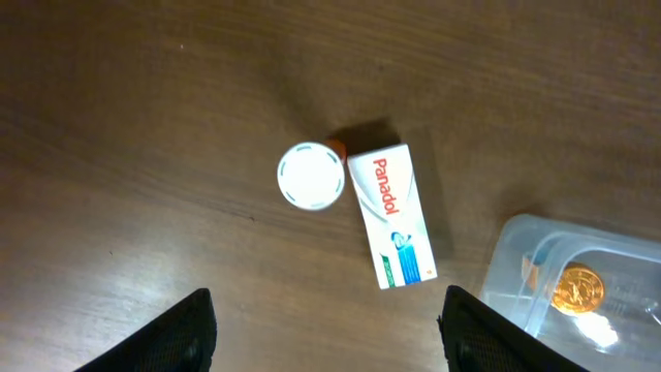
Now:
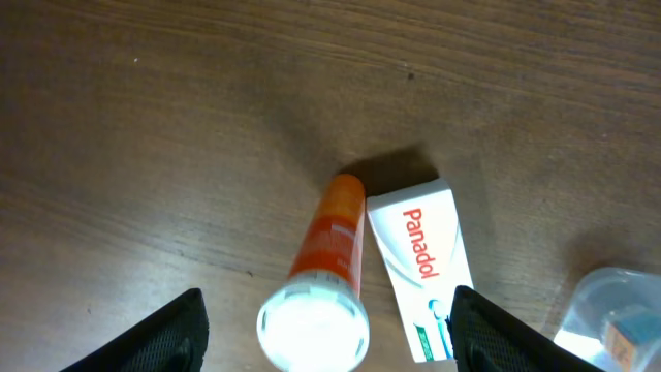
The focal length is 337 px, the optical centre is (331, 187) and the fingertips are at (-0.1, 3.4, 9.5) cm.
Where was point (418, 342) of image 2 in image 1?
[383, 270]
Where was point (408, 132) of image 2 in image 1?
[379, 109]
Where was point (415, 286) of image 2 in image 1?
[381, 221]
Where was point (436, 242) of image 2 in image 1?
[397, 185]
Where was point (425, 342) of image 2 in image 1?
[388, 270]
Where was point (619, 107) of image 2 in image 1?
[523, 97]
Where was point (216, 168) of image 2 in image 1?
[234, 132]
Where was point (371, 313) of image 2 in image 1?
[348, 255]
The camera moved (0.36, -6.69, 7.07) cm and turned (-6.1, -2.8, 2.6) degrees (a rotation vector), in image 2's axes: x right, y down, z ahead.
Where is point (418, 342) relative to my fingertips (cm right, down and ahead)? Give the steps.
Same point in image 1: (383, 270)
Lens distortion: small
Without the rotation = (383, 270) rotated by (6.1, 2.8, -2.6) degrees = (402, 231)
Shift in y = 231 - 342 = -111 px
Pixels from centre = 231 - 187 = 44 px
Depth = (focal length × move down - pixels from centre × move ahead) / shift = (337 × (-6.69) - 44 × 7.07) / (-111) = (-2254.53 - 311.08) / (-111) = -2565.61 / (-111) = 23.1 cm
Right of the camera ≈ 6.0 cm
Down from the camera ≈ 10.8 cm
Offset = (right, down, depth) - fingertips = (6.0, 10.8, 23.1) - (-0.1, 3.4, 9.5) = (6.1, 7.4, 13.6) cm
Between the fingers? no
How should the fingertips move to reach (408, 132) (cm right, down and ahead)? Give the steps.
Same point in image 1: (379, 109)
Lens distortion: small
Without the rotation = (379, 109) rotated by (6.1, 2.8, -2.6) degrees = (393, 67)
Shift in y = 67 - 132 = -65 px
Pixels from centre = 67 - 187 = -120 px
Depth = (focal length × move down - pixels from centre × move ahead) / shift = (337 × (-6.69) - (-120) × 7.07) / (-65) = (-2254.53 - (-848.4)) / (-65) = -1406.13 / (-65) = 21.6 cm
Right of the camera = (x - centre x) × depth / focal length = (408 - 331) × 21.6 / 337 = 4.9 cm
Down from the camera = (y - centre y) × depth / focal length = (132 - 187) × 21.6 / 337 = -3.5 cm
Offset = (right, down, depth) - fingertips = (4.9, -3.5, 21.6) - (-0.1, 3.4, 9.5) = (5.0, -6.9, 12.1) cm
Between the fingers? no
